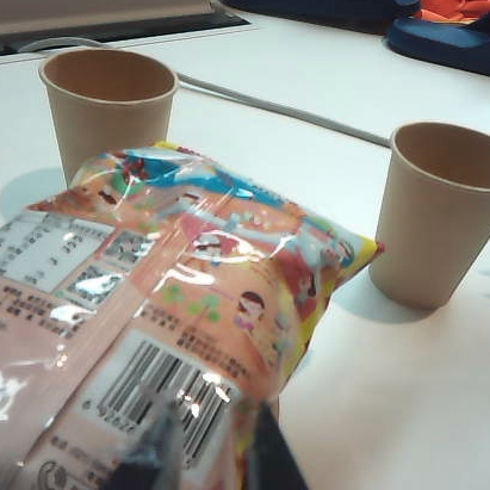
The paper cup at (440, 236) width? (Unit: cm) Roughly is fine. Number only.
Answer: 6
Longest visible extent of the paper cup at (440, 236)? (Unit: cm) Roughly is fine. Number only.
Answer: 11
